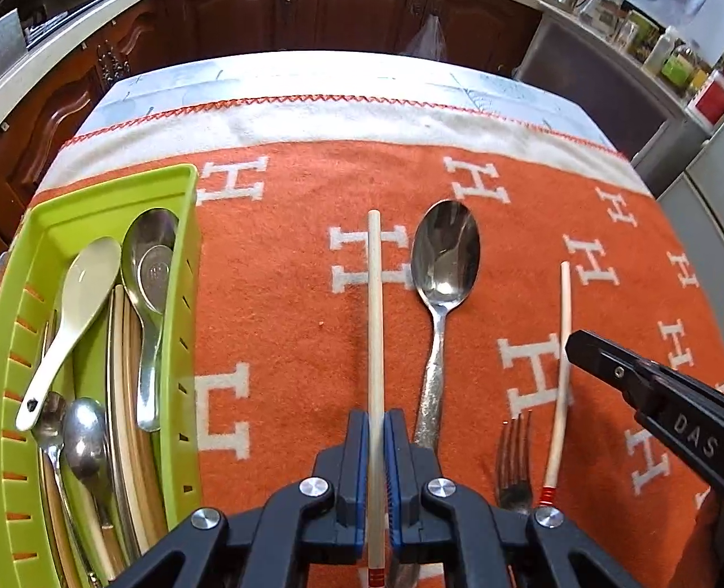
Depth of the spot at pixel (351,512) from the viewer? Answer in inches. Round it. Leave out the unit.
3
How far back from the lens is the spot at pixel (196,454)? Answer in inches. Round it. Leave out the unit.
5
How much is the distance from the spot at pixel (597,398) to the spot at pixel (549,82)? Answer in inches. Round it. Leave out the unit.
41
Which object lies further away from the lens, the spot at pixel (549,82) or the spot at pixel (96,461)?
spot at pixel (549,82)
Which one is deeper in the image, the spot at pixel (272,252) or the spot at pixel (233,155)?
spot at pixel (233,155)
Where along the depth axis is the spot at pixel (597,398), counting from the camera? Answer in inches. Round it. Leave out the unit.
7
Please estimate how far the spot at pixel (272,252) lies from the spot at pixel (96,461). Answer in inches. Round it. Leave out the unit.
6
